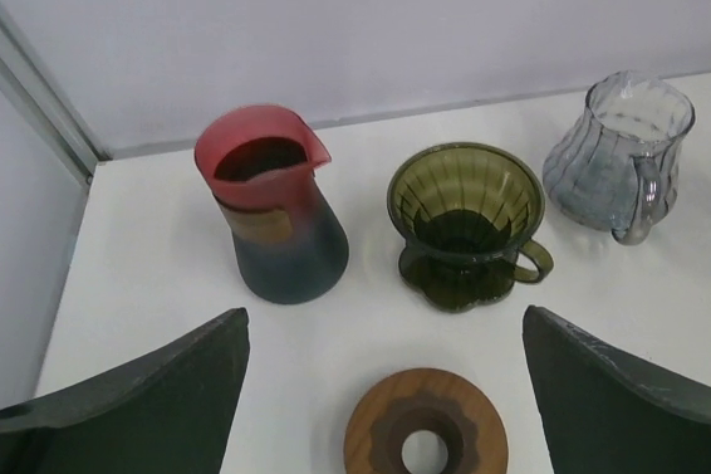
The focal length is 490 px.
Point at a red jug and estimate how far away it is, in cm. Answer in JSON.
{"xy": [256, 156], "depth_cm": 34.4}
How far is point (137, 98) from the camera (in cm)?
47.5
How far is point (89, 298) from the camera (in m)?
0.400
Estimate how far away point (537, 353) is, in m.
0.137
